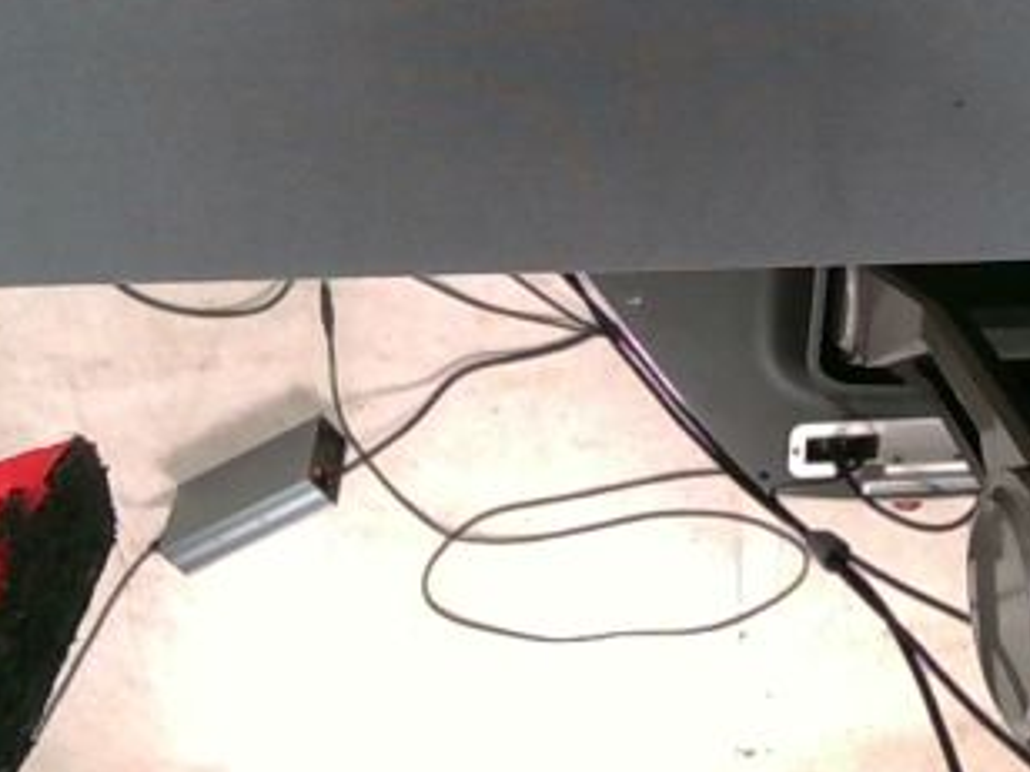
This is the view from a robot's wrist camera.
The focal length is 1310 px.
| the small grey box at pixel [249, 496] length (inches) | 9 |
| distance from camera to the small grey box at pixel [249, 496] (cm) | 135 |
